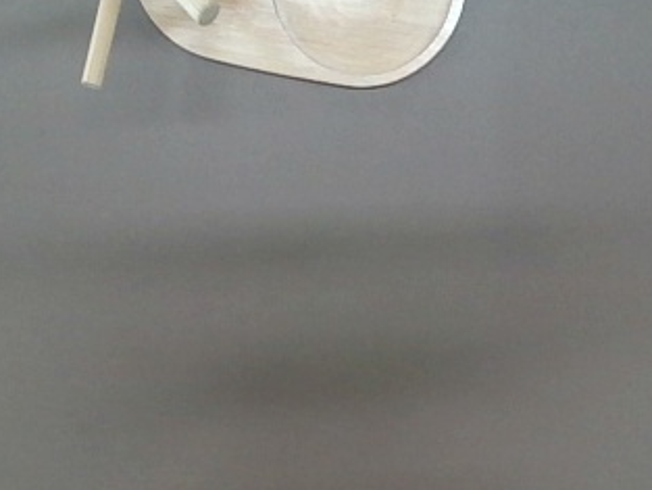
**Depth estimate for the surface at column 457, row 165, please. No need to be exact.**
approx. 56 cm

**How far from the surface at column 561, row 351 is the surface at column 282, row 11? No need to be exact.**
approx. 31 cm

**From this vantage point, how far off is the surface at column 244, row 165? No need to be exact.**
approx. 57 cm

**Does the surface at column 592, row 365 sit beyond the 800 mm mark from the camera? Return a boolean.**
false

